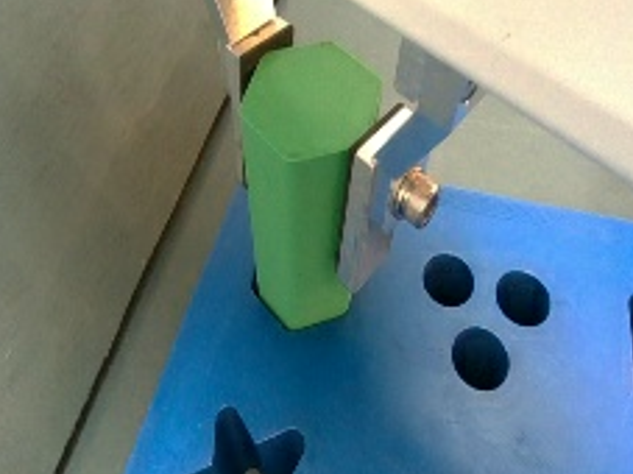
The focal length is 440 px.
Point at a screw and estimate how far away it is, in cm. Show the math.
Location: (414, 196)
Edges: (395, 187), (437, 208)
Apparent span = √((437 − 395)² + (208 − 187)²) = 47 px
Physical span ≈ 1.1 cm
Distance = focal length × physical span ÷ apparent span = 440 × 1.1 ÷ 47 = 10.3 cm
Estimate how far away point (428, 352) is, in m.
0.151
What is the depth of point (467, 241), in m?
0.170
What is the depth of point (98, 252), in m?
0.223
